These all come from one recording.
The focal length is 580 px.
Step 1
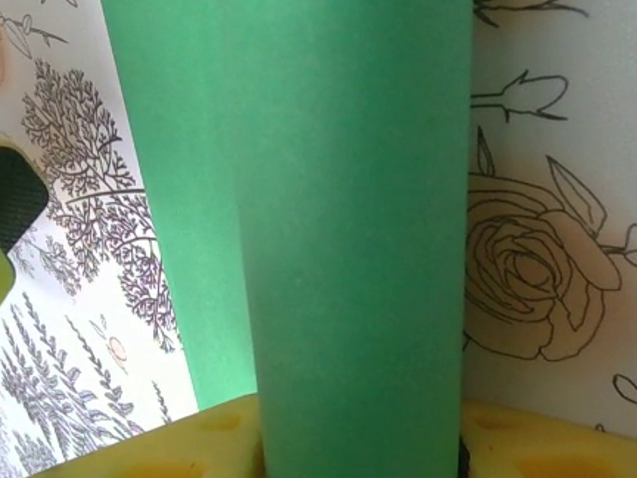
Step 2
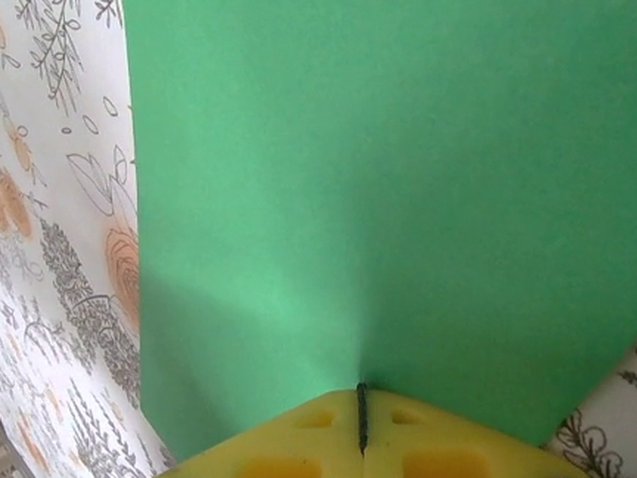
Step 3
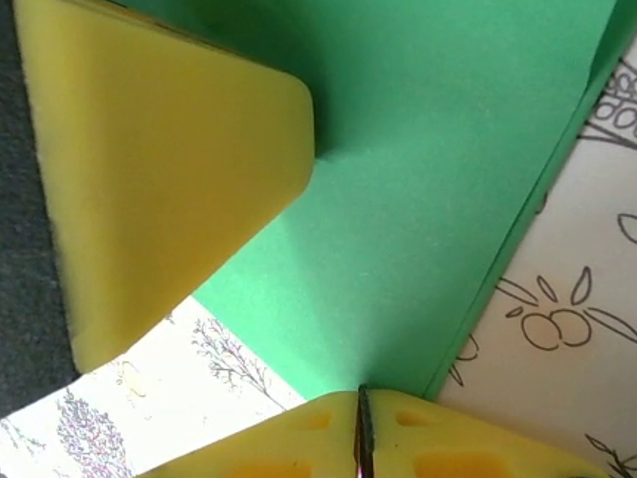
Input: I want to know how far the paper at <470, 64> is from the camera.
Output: ~6 centimetres.
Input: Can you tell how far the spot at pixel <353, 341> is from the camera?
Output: ~9 centimetres.
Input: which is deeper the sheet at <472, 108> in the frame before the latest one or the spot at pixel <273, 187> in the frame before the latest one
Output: The spot at pixel <273, 187> in the frame before the latest one.
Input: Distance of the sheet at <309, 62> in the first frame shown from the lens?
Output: ~5 centimetres.
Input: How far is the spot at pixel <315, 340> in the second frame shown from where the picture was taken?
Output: ~10 centimetres.
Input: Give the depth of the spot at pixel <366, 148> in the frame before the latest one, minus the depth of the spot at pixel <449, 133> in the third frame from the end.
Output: 2 centimetres.
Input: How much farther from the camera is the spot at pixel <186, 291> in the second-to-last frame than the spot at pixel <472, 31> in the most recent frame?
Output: 7 centimetres.
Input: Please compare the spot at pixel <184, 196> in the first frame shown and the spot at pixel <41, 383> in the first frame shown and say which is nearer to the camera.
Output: The spot at pixel <184, 196> in the first frame shown.
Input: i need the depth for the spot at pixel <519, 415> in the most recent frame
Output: ~8 centimetres.
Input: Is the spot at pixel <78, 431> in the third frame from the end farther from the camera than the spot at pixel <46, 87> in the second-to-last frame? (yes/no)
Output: Yes.
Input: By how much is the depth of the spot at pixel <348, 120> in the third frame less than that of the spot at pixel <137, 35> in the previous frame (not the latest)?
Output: 3 centimetres.
